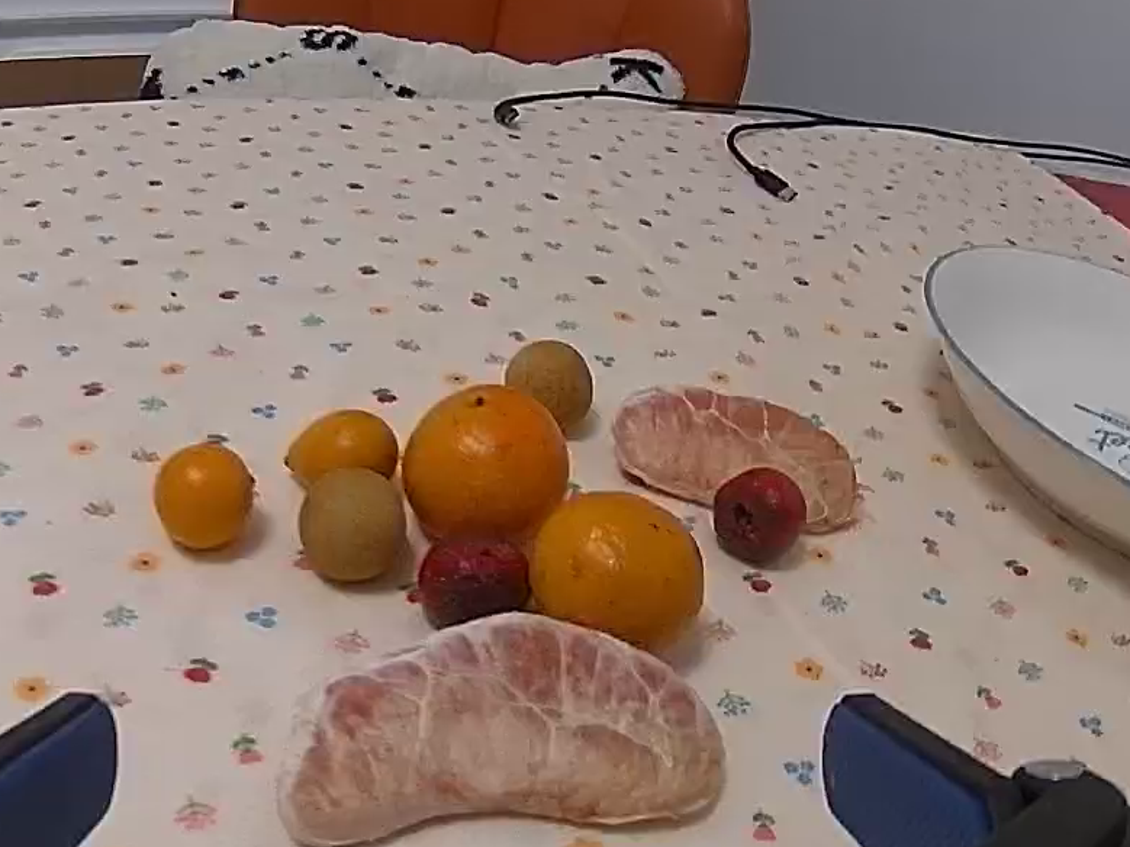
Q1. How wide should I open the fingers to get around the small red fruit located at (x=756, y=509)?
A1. 25 millimetres

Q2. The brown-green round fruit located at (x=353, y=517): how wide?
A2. 25 millimetres

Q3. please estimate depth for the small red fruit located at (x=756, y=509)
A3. 271 millimetres

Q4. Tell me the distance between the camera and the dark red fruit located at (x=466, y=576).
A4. 235 millimetres

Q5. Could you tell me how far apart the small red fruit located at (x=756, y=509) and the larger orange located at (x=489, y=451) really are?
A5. 72 millimetres

